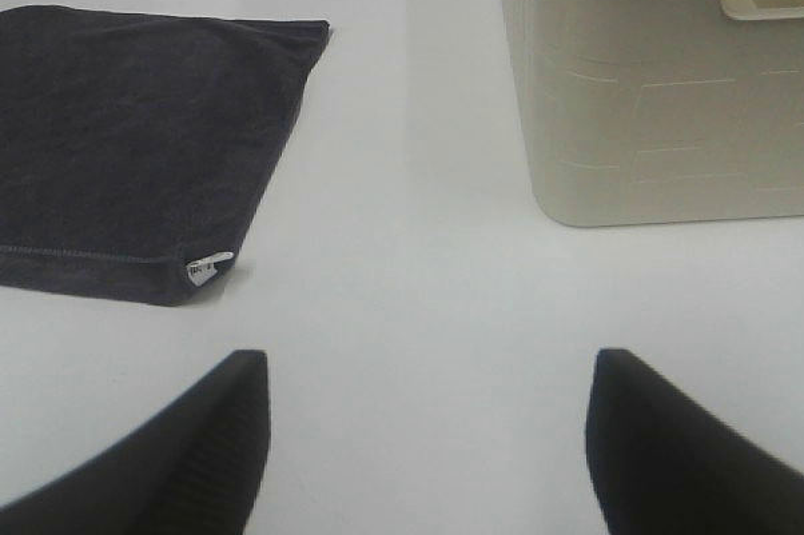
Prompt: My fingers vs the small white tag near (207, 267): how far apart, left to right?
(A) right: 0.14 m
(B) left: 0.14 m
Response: (B) left: 0.14 m

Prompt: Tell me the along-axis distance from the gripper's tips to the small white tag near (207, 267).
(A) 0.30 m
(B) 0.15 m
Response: (A) 0.30 m

